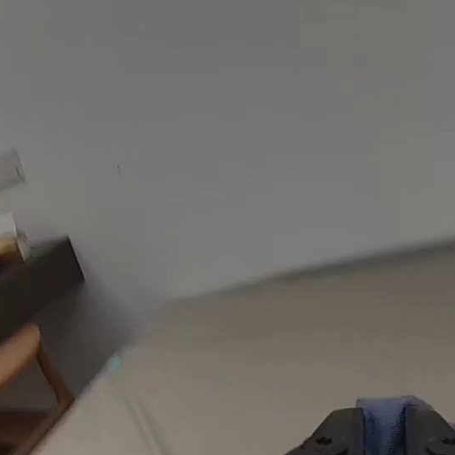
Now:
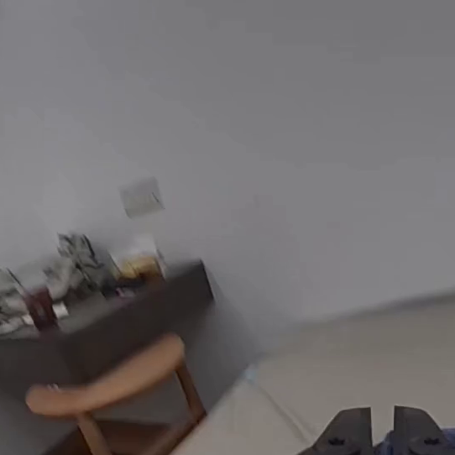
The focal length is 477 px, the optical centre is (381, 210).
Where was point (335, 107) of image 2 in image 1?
[198, 56]
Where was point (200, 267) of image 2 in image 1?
[66, 244]
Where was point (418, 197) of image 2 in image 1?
[294, 157]
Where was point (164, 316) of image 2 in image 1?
[25, 303]
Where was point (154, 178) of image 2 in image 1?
[15, 149]
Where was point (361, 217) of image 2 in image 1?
[231, 182]
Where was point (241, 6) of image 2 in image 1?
out of view
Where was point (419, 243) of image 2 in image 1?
[298, 209]
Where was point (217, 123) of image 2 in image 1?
[75, 81]
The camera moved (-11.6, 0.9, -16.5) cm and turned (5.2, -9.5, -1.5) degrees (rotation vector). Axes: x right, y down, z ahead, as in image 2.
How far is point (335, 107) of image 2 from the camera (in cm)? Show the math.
Same point in image 1: (198, 56)
Lens distortion: too large to triangulate
Estimated depth ≈ 128.1 cm
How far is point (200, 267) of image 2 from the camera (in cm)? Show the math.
Same point in image 1: (66, 244)
Lens distortion: too large to triangulate
Estimated depth ≈ 146.3 cm
